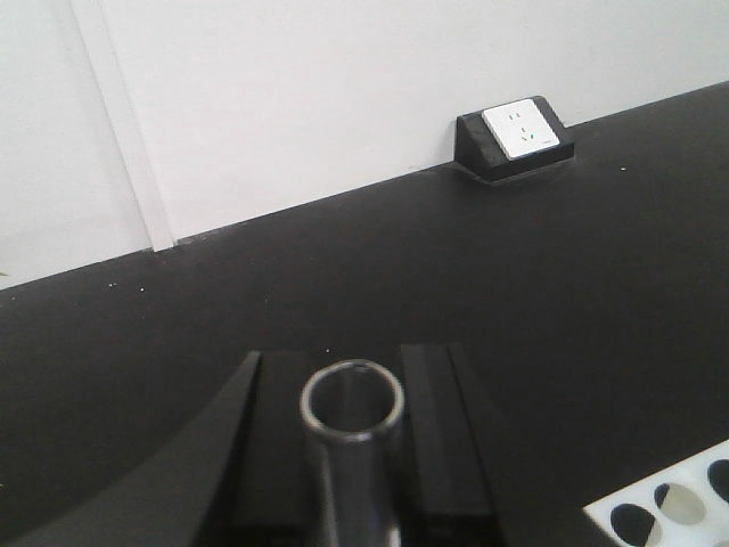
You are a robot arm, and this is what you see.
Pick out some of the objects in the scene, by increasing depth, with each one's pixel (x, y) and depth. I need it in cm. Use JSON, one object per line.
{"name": "white rack with holes", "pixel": [684, 504], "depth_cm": 28.6}
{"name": "black power outlet box", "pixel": [477, 149], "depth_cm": 78.0}

